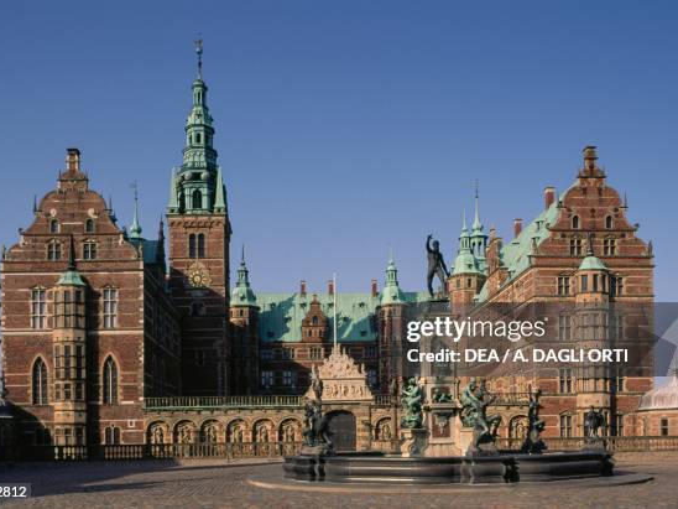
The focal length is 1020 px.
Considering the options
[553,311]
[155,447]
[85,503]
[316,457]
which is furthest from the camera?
[553,311]

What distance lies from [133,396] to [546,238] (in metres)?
27.4

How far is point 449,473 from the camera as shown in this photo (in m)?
28.4

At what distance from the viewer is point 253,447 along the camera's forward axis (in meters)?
53.0

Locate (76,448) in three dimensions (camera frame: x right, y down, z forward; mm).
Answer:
(-14213, 10502, 54986)

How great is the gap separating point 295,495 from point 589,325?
38.7 metres

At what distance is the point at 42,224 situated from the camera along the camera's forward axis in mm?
61682

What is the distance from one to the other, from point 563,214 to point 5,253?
113 feet

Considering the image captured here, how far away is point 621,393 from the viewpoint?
61880 millimetres

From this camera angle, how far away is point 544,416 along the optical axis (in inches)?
2467

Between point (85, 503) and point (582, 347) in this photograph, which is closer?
point (85, 503)

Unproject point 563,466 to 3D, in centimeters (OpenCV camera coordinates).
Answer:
(652, 615, 2975)

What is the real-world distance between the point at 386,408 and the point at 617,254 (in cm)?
1910

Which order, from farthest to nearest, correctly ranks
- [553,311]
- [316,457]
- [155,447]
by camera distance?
[553,311], [155,447], [316,457]

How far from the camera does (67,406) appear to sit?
194ft

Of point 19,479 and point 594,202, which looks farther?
point 594,202

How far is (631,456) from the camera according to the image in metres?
49.3

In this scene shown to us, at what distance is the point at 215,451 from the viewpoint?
2059 inches

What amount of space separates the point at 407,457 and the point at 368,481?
234 centimetres

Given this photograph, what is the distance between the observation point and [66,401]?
5915 centimetres

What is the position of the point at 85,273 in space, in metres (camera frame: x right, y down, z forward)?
(-15.27, 1.12, 61.38)

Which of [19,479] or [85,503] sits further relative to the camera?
[19,479]

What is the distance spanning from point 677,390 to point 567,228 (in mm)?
11914
